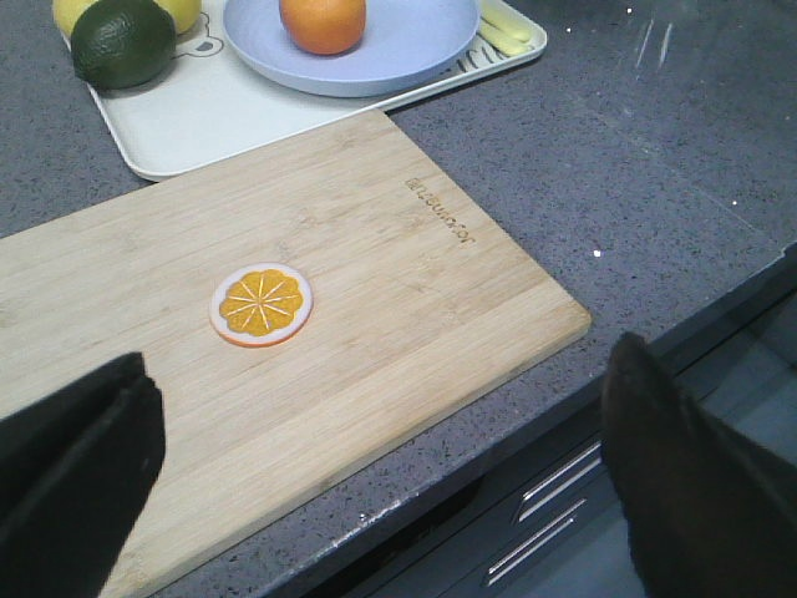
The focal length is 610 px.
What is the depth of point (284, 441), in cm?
29.9
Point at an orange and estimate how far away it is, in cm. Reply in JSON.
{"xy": [321, 25], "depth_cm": 50.0}
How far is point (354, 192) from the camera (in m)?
0.413
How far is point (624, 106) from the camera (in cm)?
50.2
